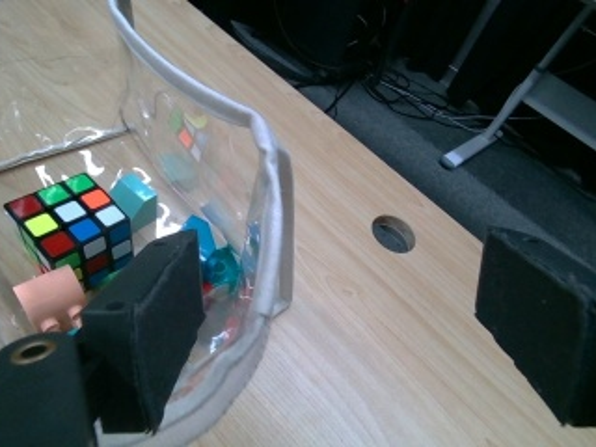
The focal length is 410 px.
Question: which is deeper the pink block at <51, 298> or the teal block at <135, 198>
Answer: The teal block.

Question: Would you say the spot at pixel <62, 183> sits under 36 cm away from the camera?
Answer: Yep.

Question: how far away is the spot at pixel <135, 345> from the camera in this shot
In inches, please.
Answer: 2.5 in.

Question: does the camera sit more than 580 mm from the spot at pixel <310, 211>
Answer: Nope.

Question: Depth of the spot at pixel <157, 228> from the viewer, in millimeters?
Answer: 350 mm.

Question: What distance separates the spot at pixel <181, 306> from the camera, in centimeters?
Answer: 8.4 cm.

